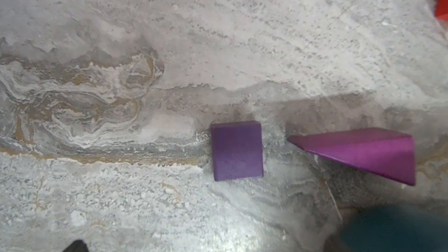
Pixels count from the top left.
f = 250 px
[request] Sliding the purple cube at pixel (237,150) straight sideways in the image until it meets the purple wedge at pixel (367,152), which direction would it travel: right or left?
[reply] right
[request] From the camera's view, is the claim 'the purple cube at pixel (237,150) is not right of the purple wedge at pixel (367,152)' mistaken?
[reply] no
